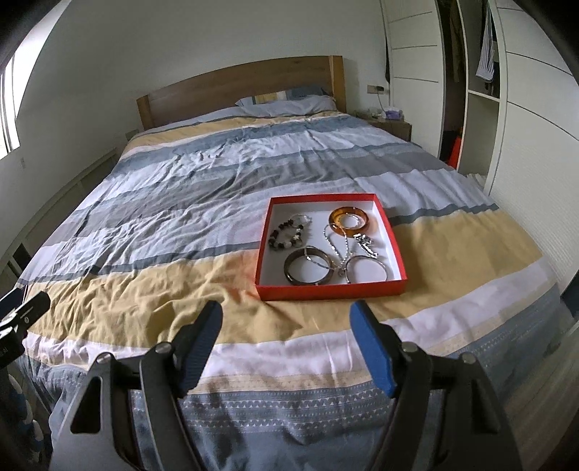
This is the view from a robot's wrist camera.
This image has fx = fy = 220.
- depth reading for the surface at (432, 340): 21cm
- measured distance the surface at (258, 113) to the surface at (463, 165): 153cm
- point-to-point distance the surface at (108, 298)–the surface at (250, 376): 32cm
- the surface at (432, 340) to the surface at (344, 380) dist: 12cm
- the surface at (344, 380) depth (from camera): 20cm
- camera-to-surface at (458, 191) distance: 43cm
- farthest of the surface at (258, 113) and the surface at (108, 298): the surface at (258, 113)
